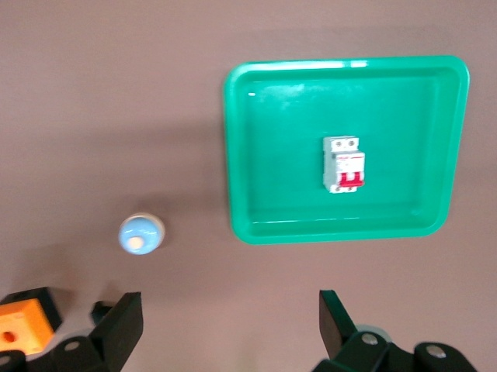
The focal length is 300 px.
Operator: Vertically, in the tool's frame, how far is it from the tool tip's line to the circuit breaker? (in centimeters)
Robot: Estimate: 6.9 cm up.
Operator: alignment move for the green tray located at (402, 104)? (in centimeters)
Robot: Go 23.5 cm right and 14.8 cm up.
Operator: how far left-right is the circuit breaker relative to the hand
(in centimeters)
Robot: 13.6 cm right, more or less.
